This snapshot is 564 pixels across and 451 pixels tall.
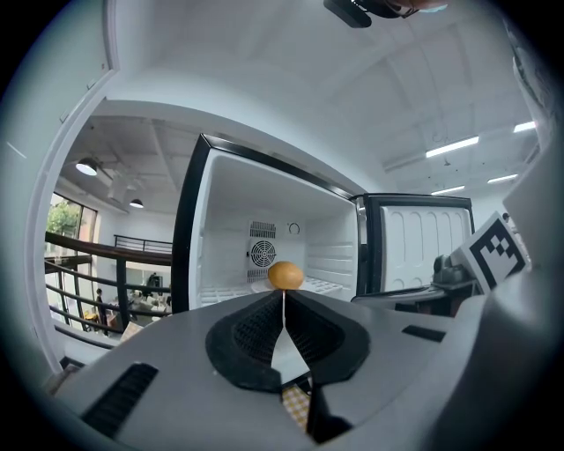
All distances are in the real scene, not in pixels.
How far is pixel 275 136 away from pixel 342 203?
4.251ft

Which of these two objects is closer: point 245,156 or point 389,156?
point 245,156

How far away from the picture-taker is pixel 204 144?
0.162 meters

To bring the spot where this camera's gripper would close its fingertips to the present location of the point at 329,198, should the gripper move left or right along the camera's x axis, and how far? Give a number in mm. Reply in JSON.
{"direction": "right", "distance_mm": 110}

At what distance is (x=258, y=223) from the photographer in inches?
16.66

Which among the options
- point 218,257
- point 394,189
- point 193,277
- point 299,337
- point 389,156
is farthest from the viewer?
point 394,189

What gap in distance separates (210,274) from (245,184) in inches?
10.19

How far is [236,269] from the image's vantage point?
36.6 cm

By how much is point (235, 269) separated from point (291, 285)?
175 millimetres

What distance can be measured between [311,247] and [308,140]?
161.6 cm

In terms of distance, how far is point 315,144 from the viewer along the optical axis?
1604 millimetres

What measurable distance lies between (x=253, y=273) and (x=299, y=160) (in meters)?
1.589

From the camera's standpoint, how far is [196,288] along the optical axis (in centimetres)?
14.7

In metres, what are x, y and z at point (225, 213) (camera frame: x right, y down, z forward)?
(-0.166, -0.033, 0.368)

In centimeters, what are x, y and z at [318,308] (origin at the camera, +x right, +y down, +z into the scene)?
(2.3, 5.4, 7.6)

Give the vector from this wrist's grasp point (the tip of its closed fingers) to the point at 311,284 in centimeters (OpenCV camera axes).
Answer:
(7.8, 12.5, 26.1)

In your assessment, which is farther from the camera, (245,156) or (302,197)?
(302,197)

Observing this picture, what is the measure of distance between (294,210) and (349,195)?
0.569 feet

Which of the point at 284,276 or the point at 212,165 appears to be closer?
the point at 212,165

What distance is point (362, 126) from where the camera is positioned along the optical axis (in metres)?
2.282

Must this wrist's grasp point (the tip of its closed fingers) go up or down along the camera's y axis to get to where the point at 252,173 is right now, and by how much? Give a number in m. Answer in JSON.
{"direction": "up", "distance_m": 0.144}

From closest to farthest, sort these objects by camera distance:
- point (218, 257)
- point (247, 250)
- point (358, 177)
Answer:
point (218, 257) < point (247, 250) < point (358, 177)

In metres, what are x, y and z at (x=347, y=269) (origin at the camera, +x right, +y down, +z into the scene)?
(0.186, 0.129, 0.348)

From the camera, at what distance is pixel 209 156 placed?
0.166m

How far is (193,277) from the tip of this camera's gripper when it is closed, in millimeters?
122

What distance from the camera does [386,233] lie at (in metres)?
0.298

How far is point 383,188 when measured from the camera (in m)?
2.984
